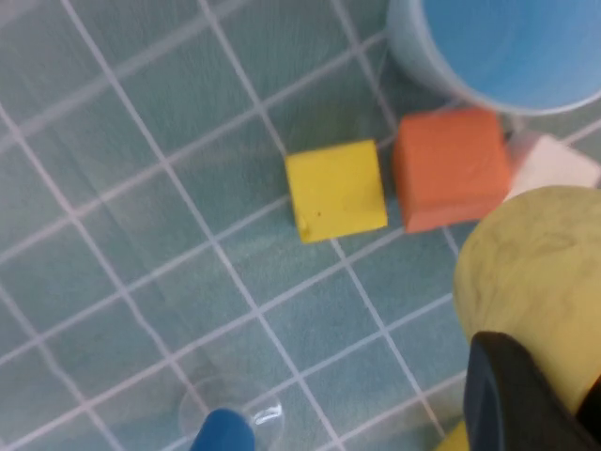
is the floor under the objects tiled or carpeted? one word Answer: tiled
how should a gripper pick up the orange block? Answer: grip it gently by two opposite sides
i need the depth for the spot at pixel (x=352, y=395)
Reply in plain English. Answer: The z-distance from the camera to the spot at pixel (x=352, y=395) is 28.4cm.
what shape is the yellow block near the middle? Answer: it's shaped like a cube, and looks square from above.
The white block at pixel (x=554, y=165) from the spot at pixel (x=439, y=227), distance? Reply in plain English. Answer: The real-world distance between the white block at pixel (x=554, y=165) and the spot at pixel (x=439, y=227) is approximately 5.7cm.
